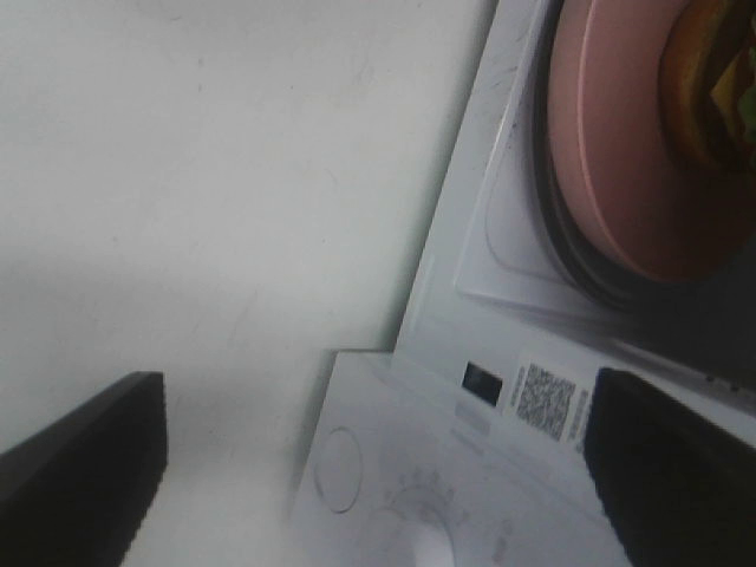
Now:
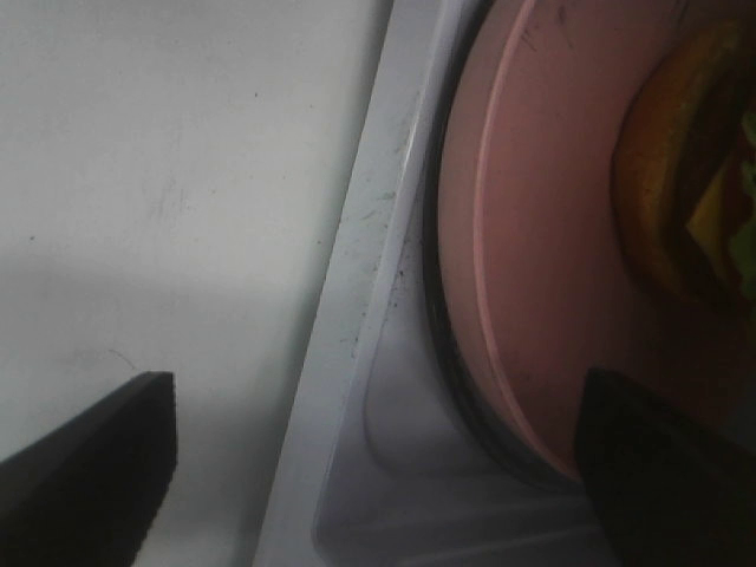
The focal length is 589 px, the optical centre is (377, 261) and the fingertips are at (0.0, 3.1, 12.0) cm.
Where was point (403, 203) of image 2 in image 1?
[522, 75]
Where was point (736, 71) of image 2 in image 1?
out of view
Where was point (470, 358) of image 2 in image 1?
[565, 173]
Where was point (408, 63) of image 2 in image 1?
out of view
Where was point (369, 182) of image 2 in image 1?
[495, 64]
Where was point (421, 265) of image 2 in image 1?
[528, 120]
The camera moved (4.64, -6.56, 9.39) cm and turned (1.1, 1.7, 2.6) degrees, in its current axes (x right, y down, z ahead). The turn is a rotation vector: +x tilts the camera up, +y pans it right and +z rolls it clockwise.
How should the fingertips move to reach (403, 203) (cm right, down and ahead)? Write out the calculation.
In image 1: (522, 75)
Lens distortion: small
Corrected for the turn = (522, 75) rotated by (-1.1, -1.7, -2.6) degrees = (495, 83)
Parallax in y = 83 - 203 = -120 px
Pixels from centre = 83 - 261 = -178 px
Depth = (focal length · move down - pixels from centre · move ahead) / parallax = (589 · (-6.56) - (-178) · 9.39) / (-120) = (-3863.84 - (-1671.42)) / (-120) = -2192.42 / (-120) = 18.3 cm
Right of the camera = (x - centre x) · depth / focal length = (403 - 377) · 18.3 / 589 = 0.8 cm
Down from the camera = (y - centre y) · depth / focal length = (203 - 261) · 18.3 / 589 = -1.8 cm
From the fingertips = (right, down, depth) - fingertips = (0.8, -1.8, 18.3) - (0.0, 3.1, 12.0) = (0.8, -4.9, 6.3) cm
If I closed now, would that point be between the fingertips? no
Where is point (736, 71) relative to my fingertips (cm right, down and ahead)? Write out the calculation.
In image 1: out of view, so can't triangulate
Depth by eye ≈ 19.6 cm
Right of the camera = (x - centre x) · depth / focal length = (736 - 377) · 19.6 / 589 = 11.9 cm
Down from the camera = (y - centre y) · depth / focal length = (71 - 261) · 19.6 / 589 = -6.3 cm
From the fingertips = (right, down, depth) - fingertips = (11.9, -6.3, 19.6) - (0.0, 3.1, 12.0) = (11.9, -9.4, 7.6) cm
If I closed now, would that point be between the fingertips? no
